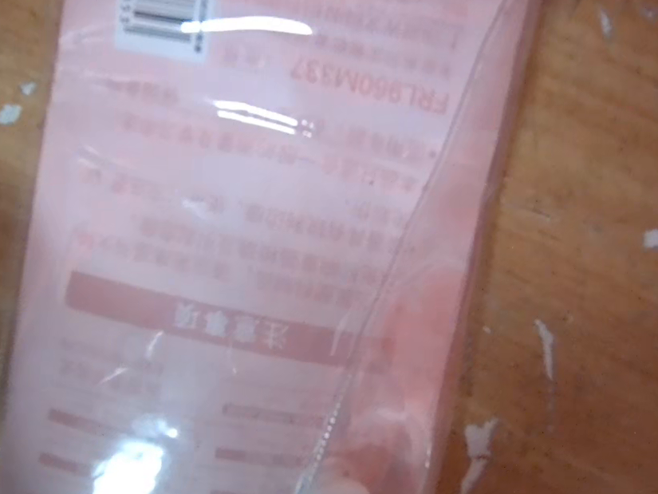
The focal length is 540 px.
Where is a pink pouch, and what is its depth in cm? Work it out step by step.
Position in the image: (296, 27)
Opposite edges: (25, 259), (460, 331)
Apparent size = √((460 - 25)² + (331 - 259)²) = 441 px
Actual size ≈ 8.3 cm
Distance from the camera = focal length × actual size / apparent size = 540 × 8.3 / 441 = 10.2 cm
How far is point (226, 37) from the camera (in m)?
0.097
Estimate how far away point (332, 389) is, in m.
0.100
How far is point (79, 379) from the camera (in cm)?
10.3
